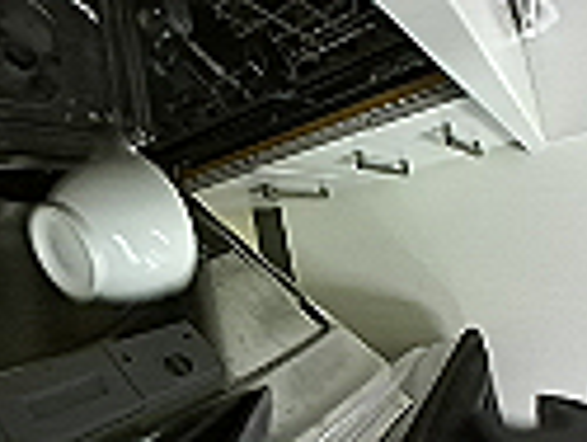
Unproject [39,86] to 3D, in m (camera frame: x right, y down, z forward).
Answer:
(-0.465, -0.248, 0.835)

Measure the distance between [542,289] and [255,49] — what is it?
0.845 m

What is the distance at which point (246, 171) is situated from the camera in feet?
2.805

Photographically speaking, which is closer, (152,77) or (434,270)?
(152,77)

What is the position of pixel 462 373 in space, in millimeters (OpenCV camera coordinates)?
(320, 289, 780)

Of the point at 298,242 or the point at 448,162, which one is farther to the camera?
the point at 298,242

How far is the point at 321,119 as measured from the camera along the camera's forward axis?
73.4cm

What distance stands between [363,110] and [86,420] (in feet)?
1.779

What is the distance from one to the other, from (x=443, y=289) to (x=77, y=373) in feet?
3.127

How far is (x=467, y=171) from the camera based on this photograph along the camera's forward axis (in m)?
1.085

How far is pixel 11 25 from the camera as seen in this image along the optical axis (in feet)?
2.689

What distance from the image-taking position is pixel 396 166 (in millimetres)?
1026

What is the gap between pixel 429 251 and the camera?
3.779 feet

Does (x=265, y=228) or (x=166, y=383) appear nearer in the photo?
(x=166, y=383)

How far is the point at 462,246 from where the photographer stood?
109.7cm

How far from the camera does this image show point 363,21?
588mm

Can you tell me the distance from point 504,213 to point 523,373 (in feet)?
1.314
